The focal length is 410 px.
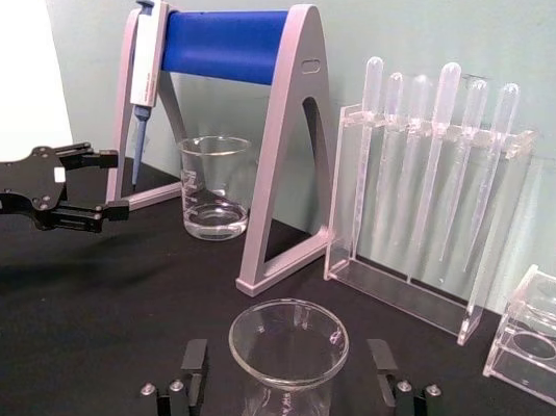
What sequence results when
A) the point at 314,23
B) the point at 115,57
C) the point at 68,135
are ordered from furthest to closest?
the point at 68,135 > the point at 115,57 > the point at 314,23

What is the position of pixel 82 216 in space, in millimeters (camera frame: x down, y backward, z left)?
(8, -342, 165)

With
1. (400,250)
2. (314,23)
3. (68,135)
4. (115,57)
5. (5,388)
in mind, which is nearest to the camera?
(5,388)

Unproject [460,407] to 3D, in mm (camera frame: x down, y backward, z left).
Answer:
(149, -302, -137)

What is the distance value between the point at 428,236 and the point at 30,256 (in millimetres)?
453

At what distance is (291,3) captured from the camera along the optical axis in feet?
1.577

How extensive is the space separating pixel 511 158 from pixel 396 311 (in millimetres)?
181

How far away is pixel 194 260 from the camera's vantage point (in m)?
0.478

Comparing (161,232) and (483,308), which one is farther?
(161,232)

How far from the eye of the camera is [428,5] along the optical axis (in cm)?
37.9

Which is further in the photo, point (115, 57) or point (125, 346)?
point (115, 57)

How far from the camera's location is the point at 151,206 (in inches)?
24.37

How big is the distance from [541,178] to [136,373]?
0.375 m

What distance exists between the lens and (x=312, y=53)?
383 mm

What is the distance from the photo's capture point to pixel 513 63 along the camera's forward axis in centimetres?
34.6

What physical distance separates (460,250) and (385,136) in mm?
138

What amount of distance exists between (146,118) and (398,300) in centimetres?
35.9

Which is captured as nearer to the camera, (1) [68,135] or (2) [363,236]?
(2) [363,236]

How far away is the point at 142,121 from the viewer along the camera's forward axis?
504 mm

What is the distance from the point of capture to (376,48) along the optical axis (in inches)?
16.73

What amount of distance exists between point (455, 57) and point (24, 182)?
39.5cm

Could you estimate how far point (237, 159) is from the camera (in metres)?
0.495

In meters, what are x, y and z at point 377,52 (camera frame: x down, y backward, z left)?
(-0.159, -0.425, -0.101)
